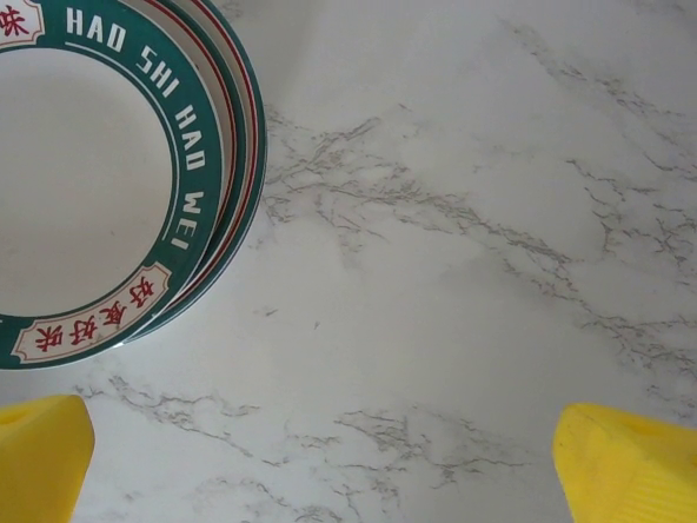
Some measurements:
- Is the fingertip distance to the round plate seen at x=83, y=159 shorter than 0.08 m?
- No.
